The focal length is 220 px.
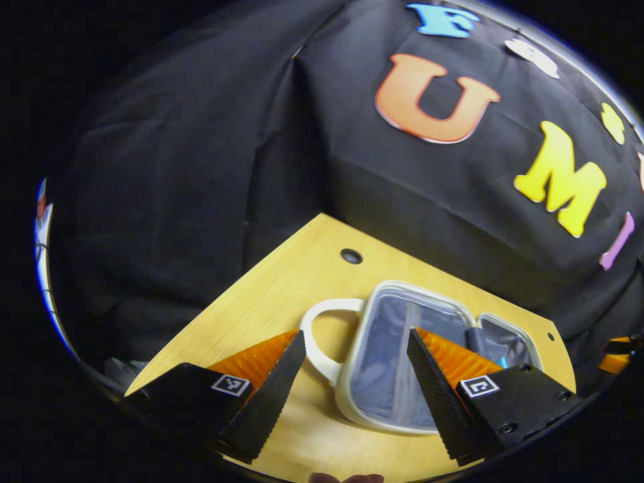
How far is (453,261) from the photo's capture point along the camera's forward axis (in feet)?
1.68

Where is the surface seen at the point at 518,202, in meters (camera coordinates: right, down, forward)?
(0.503, -0.123, 0.370)

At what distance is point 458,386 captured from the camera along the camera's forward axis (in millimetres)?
54

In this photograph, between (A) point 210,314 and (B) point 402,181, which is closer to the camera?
(A) point 210,314

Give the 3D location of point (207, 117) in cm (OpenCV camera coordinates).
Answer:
(-26.8, -29.7, 33.8)

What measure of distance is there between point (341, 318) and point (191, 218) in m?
0.45

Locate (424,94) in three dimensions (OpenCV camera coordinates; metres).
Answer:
(0.224, -0.415, 0.354)

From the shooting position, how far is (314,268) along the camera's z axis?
1.212 ft

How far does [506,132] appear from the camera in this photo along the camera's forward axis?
12.31 inches

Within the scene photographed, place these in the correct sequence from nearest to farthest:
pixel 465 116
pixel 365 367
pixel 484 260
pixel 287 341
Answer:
1. pixel 287 341
2. pixel 365 367
3. pixel 465 116
4. pixel 484 260

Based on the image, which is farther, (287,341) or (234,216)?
(234,216)

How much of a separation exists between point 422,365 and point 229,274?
0.66m

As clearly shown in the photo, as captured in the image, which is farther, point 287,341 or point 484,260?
point 484,260

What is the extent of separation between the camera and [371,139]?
44.6 cm

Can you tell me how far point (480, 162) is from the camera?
0.38 metres

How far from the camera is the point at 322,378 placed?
195 millimetres

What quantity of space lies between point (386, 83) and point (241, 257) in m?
0.69

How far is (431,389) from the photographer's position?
0.07 metres

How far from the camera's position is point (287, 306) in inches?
10.97

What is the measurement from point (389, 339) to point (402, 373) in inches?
2.11

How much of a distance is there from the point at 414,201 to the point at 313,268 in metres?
0.32

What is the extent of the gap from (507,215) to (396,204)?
31.5cm

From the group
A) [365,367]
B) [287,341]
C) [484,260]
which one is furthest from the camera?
[484,260]
